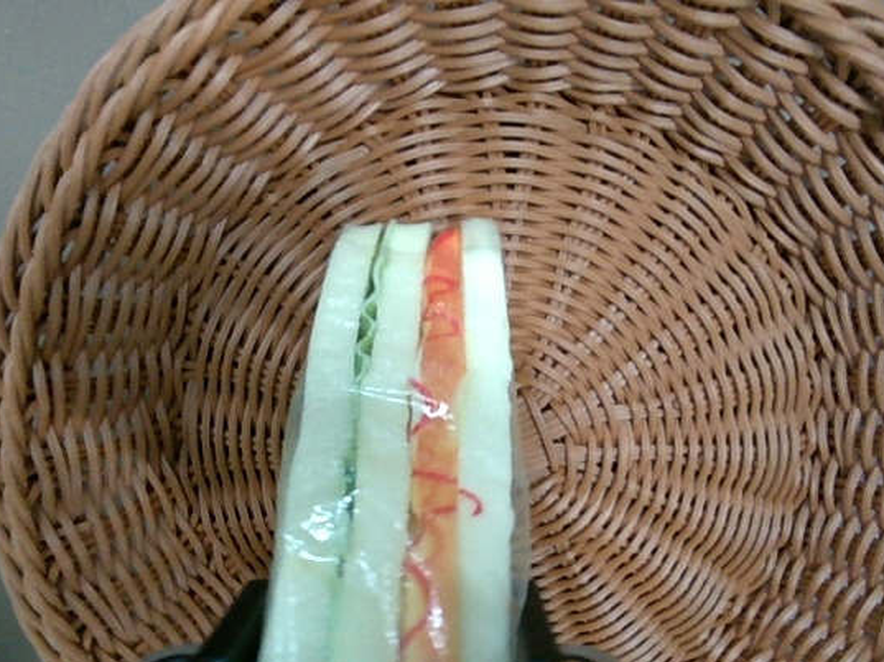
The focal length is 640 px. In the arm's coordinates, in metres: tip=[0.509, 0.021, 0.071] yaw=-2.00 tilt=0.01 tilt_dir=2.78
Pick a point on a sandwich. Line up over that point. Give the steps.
Sandwich: at (399, 511)
Where the gripper would land: (396, 608)
Offset right in the image ≈ 0.003 m
Offset up in the image ≈ 0.034 m
Image right, in the arm's axes = (cos(yaw), sin(yaw)) = (cos(-2.00), sin(-2.00)) = (-0.416, -0.909)
Image up, in the arm's axes = (-sin(yaw), cos(yaw)) = (0.909, -0.416)
Move = offset right × image right + offset up × image up = 0.003 × (-0.416, -0.909) + 0.034 × (0.909, -0.416) = (0.030, -0.017) m
New position = tip + move = (0.509, 0.021) + (0.030, -0.017) = (0.539, 0.004) m
Distance to move = √(0.030² + (-0.017)²) = 0.034 m
Lined up before moving (within 0.02 m)? 0.034 ≥ 0.02, so no
